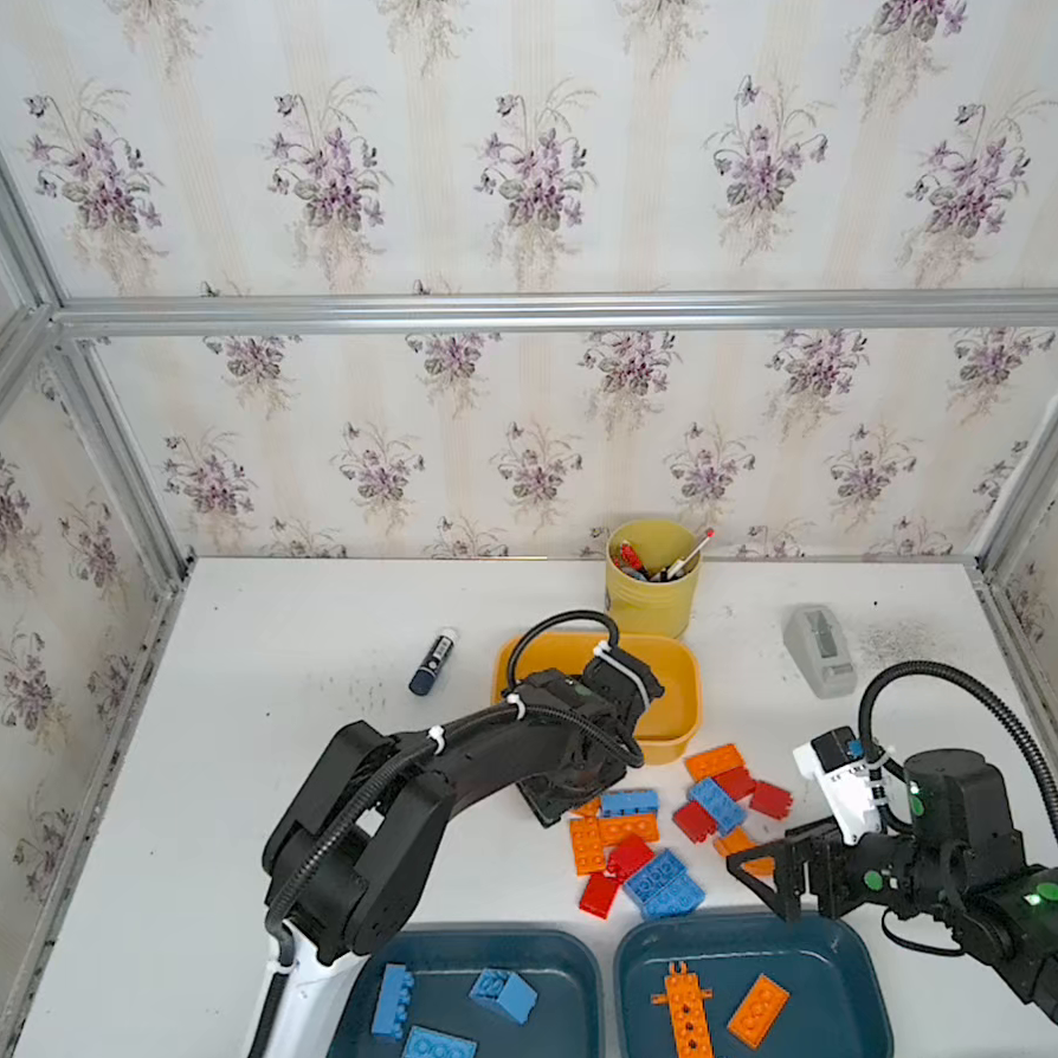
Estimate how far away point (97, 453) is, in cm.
106.5
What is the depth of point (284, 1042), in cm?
59.0
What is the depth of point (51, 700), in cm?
98.8
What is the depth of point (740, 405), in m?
1.112
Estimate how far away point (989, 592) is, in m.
1.274
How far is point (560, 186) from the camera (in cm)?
90.9
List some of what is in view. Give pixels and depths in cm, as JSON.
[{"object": "blue lego brick flat", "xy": [389, 1023], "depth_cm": 79.8}, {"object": "blue lego brick", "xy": [445, 1052], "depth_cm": 80.4}, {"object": "blue sloped lego brick", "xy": [509, 992], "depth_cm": 81.4}, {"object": "yellow pen cup", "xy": [653, 565], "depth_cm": 109.7}, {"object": "red lego brick", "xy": [631, 853], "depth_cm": 93.3}, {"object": "red lego right panel", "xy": [735, 781], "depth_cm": 98.7}]
